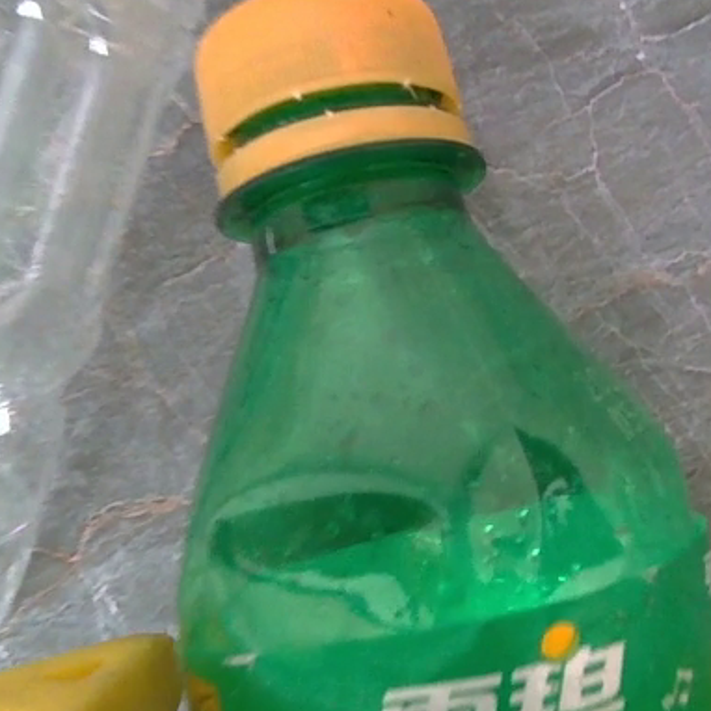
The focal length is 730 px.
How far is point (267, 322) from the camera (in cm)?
7.5
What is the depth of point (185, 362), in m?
0.121
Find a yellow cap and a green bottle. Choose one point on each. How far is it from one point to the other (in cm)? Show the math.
Yellow cap: pixel (304, 40), depth ≈ 7.3 cm
Green bottle: pixel (453, 617), depth ≈ 5.8 cm
Gap in the image plane ≈ 5.6 cm
Depth gap = 7.3 - 5.8 = 1.5 cm
Distance = √(gap in the image plane² + depth gap²) = √(5.6² + 1.5²) = 5.8 cm
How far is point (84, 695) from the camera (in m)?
0.073
